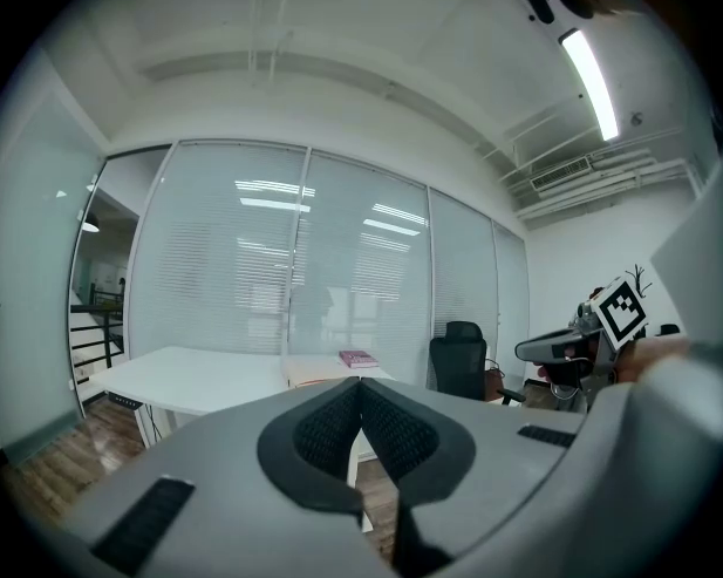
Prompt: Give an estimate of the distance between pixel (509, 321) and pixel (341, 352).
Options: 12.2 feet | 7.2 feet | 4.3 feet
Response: 7.2 feet

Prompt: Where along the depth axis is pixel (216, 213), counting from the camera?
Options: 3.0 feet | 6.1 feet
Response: 3.0 feet

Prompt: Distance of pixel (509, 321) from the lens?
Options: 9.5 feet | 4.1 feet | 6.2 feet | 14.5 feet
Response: 6.2 feet

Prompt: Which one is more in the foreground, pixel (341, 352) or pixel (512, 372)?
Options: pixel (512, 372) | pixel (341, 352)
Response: pixel (341, 352)

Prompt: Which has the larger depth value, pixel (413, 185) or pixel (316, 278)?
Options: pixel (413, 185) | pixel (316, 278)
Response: pixel (413, 185)

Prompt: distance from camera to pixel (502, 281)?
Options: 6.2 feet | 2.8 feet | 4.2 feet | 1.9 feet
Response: 6.2 feet

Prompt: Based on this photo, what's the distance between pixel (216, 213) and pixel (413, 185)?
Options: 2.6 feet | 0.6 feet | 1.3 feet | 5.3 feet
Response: 5.3 feet

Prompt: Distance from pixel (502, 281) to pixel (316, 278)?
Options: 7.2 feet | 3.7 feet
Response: 7.2 feet

